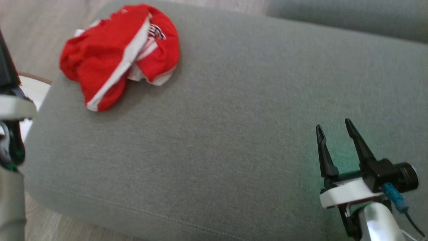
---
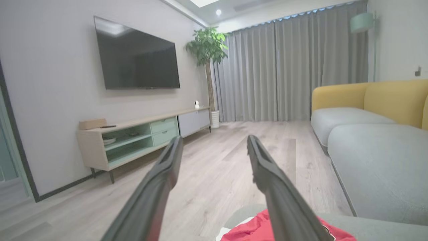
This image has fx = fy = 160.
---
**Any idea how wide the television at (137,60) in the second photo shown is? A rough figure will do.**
71 centimeters

